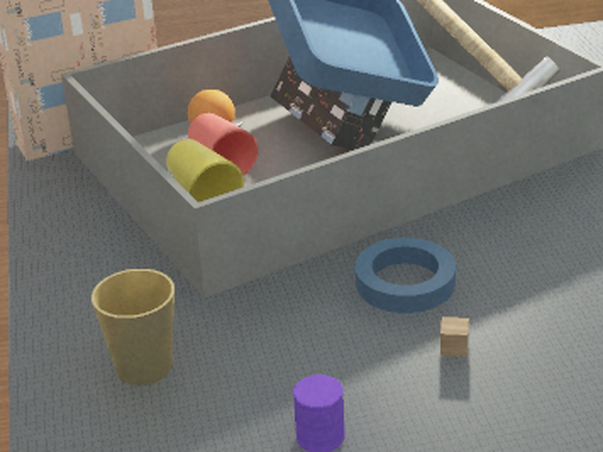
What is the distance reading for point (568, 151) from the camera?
1576 mm

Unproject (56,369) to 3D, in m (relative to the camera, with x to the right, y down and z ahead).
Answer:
(-0.255, 0.150, 1.279)

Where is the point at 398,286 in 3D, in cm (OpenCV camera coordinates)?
(10.7, 6.7, 133.0)

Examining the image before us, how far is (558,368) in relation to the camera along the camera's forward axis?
4.064 feet

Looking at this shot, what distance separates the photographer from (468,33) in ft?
5.357

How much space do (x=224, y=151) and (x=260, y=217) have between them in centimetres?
27.8

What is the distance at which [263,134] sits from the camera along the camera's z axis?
1678 mm

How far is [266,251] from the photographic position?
1386 mm

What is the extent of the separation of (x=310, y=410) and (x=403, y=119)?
670 millimetres

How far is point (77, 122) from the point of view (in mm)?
1605

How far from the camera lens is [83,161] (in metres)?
1.636

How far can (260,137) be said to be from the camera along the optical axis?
167.0 centimetres

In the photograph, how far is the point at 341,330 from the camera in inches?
51.53

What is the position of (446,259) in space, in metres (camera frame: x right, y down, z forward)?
(0.165, 0.038, 1.368)

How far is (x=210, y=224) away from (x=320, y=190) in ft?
0.461
